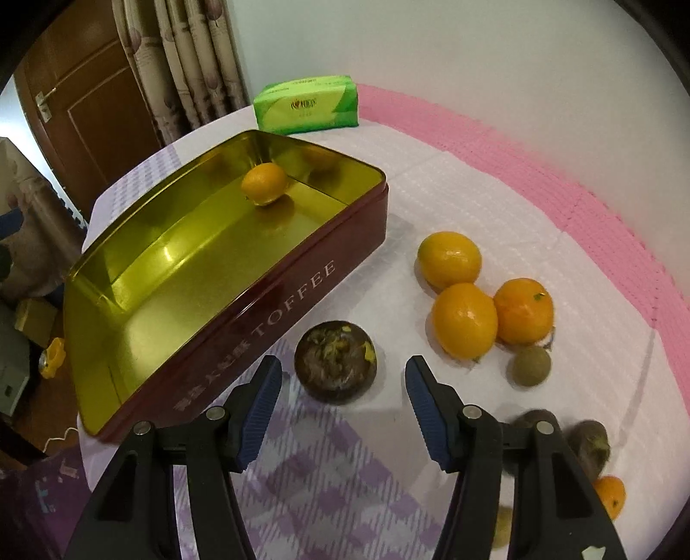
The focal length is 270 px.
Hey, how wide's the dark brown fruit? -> about 4.3cm
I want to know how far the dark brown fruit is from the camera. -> about 12.8cm
